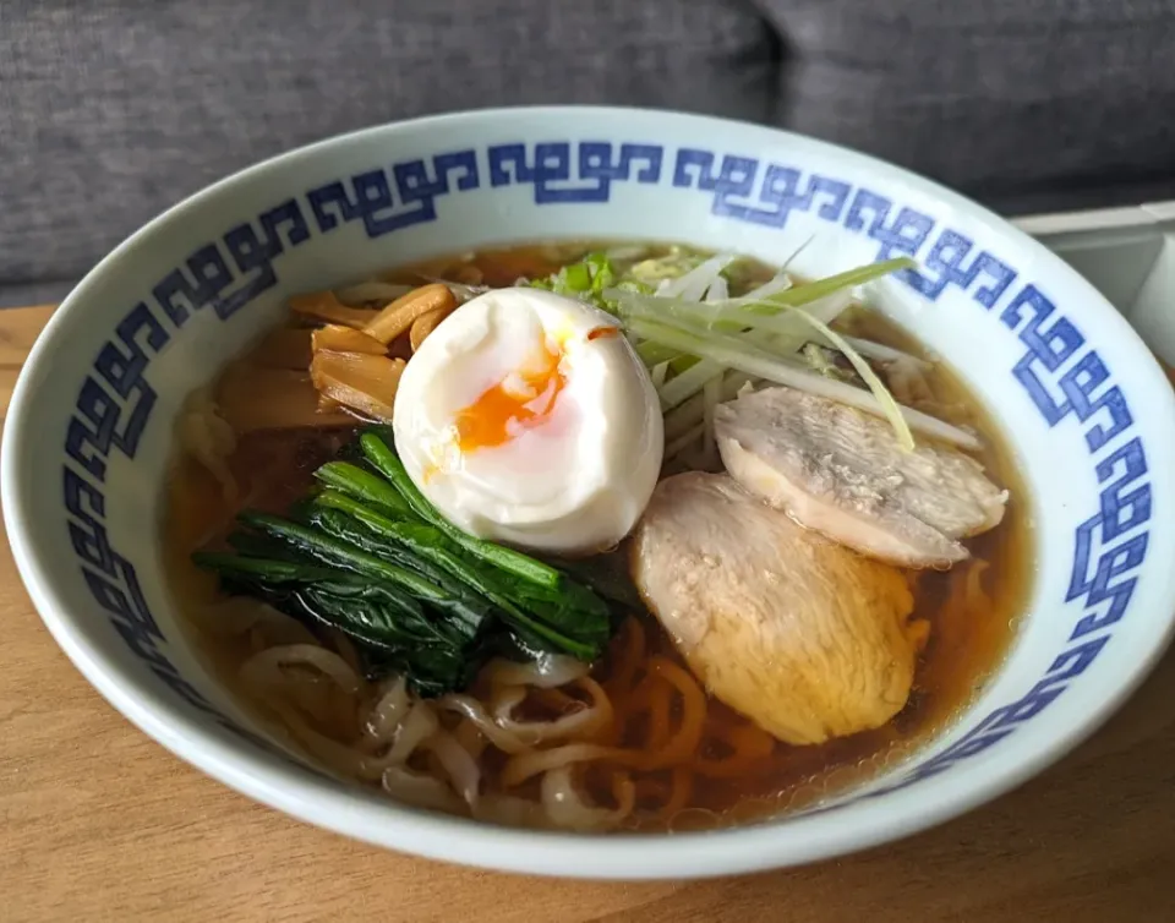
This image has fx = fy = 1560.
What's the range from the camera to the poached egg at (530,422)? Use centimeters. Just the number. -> 26
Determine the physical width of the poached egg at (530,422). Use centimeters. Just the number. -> 5
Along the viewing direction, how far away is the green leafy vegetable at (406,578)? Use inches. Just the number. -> 10
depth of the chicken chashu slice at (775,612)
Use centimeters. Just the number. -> 27
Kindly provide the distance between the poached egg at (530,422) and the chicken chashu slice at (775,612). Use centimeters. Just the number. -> 5
